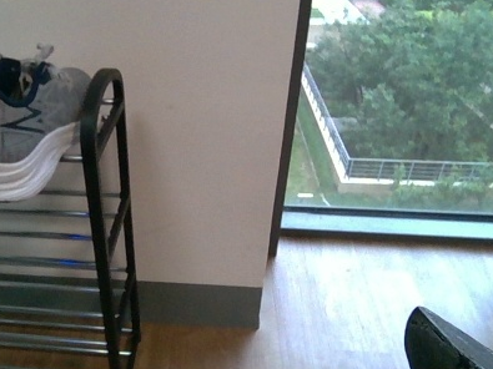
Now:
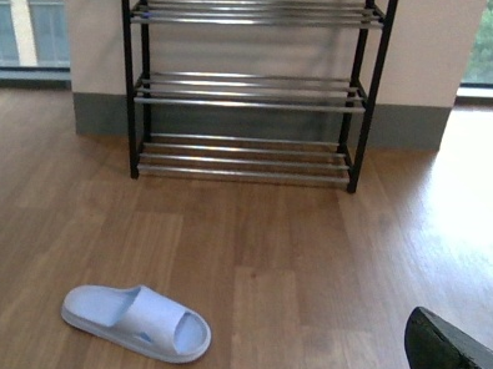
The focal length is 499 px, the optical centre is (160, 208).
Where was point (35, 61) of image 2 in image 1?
hidden
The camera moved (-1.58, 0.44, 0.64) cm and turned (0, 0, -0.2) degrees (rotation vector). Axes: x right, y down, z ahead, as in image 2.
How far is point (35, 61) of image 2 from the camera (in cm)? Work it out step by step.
Match in image 1: hidden, so can't triangulate
Depth by eye ≈ 183.9 cm
